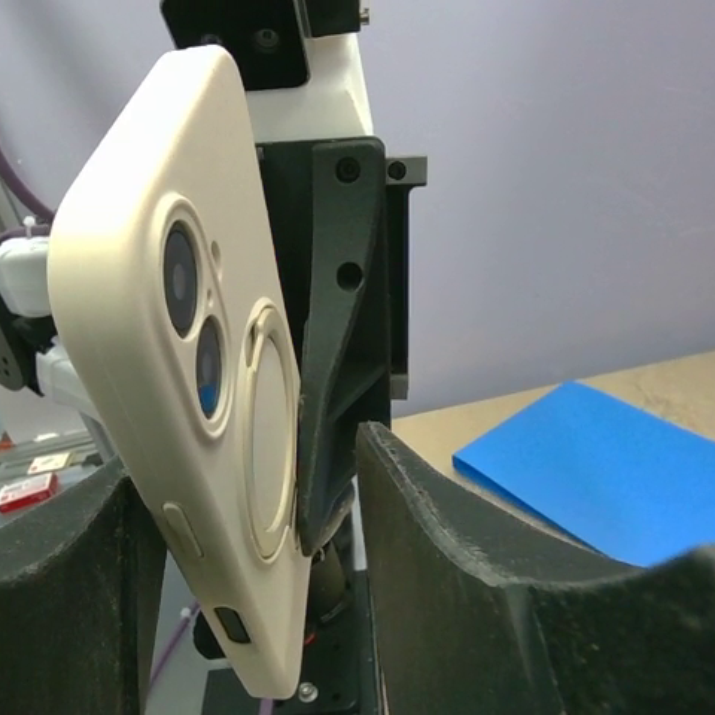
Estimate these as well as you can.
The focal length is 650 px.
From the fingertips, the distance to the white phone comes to 7.1 cm.
